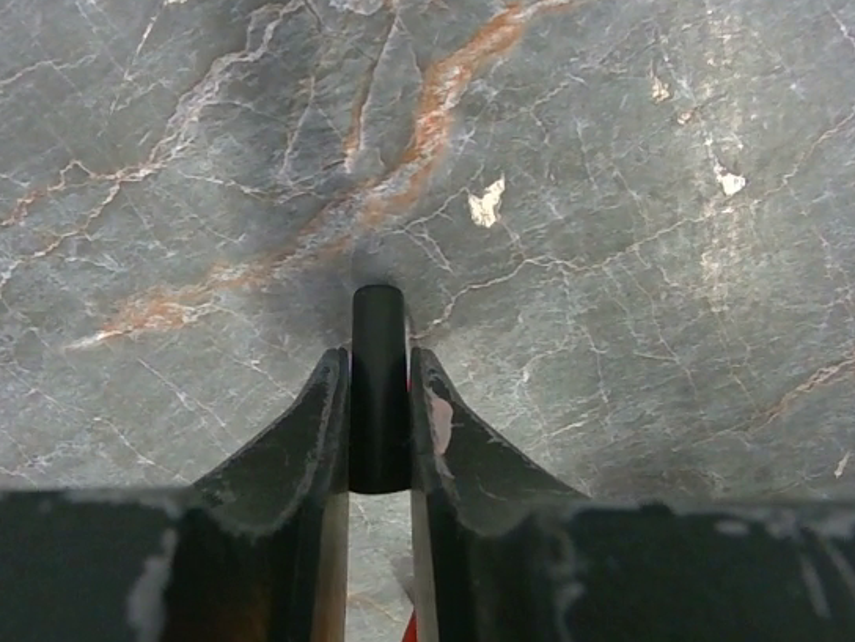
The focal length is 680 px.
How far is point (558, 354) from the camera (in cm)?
15.5
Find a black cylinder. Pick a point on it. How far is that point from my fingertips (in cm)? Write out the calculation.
Where the fingertips would meet: at (382, 366), depth ≈ 14.9 cm
Black cylinder: at (379, 313), depth ≈ 14.2 cm
Forward = object depth - fingertip depth = 14.2 - 14.9 = -0.7 cm
Right of the fingertips ≈ 0.0 cm
Down from the fingertips ≈ -1.2 cm
Total distance = √(forward² + right² + down²) = √((-0.7)² + 0.0² + (-1.2)²) = 1.4 cm
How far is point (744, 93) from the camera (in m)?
0.126
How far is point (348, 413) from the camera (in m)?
0.119
